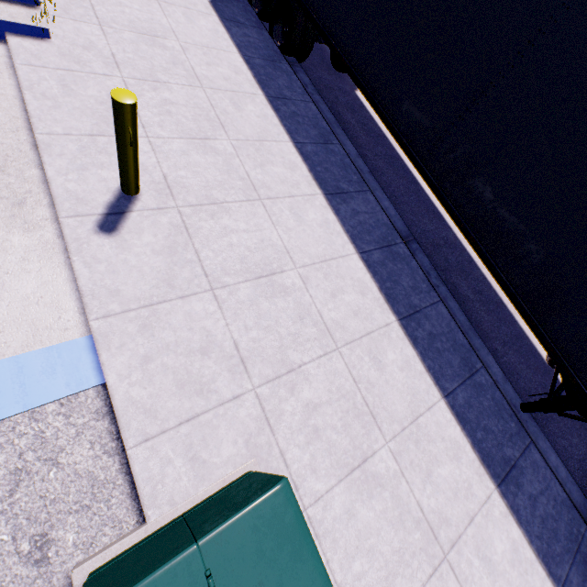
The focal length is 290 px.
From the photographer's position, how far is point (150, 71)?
15.7ft

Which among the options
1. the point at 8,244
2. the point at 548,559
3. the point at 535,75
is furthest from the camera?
the point at 548,559

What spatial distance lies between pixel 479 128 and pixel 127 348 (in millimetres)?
5236

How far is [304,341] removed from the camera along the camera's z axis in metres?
3.71

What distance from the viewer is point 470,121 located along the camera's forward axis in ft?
13.6

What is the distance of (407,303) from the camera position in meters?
4.80

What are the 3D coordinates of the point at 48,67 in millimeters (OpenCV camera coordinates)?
(-3337, -3075, 3992)

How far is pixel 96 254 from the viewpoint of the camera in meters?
3.16

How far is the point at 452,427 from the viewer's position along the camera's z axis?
4.05 m

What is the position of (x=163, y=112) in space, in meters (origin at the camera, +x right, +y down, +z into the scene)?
(-1.99, -2.77, 4.49)

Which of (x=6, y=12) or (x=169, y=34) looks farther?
(x=169, y=34)

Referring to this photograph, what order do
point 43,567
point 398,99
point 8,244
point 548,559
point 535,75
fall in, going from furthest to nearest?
point 398,99
point 548,559
point 535,75
point 8,244
point 43,567

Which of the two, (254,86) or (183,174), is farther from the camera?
(254,86)

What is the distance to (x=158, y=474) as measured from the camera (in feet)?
8.34

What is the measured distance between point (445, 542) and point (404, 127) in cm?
584

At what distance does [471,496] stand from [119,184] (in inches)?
232

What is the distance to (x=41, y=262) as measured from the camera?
9.84 feet

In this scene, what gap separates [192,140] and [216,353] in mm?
3315

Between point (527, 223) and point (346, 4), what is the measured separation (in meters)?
4.96

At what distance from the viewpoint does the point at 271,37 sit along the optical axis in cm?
702

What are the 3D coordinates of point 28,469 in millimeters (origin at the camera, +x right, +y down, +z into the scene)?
(-2117, 1405, 2348)

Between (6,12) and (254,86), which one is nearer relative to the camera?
(6,12)

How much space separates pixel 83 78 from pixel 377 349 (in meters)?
5.65
